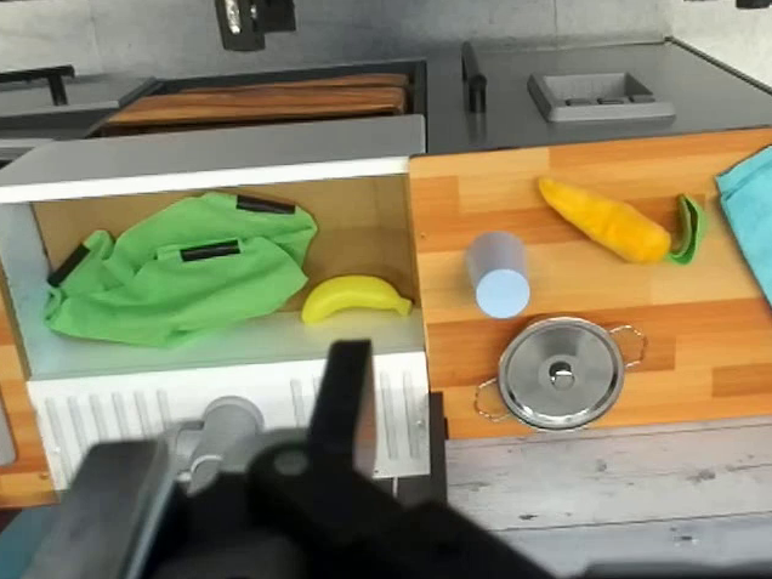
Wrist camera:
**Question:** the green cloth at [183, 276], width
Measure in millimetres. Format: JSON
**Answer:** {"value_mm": 112}

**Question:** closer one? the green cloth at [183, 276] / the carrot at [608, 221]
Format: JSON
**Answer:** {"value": "carrot"}

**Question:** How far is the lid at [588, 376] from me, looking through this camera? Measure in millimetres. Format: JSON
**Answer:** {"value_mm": 709}

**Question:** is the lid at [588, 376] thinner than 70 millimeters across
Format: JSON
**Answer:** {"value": false}

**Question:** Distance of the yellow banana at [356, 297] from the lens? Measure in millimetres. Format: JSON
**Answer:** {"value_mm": 805}

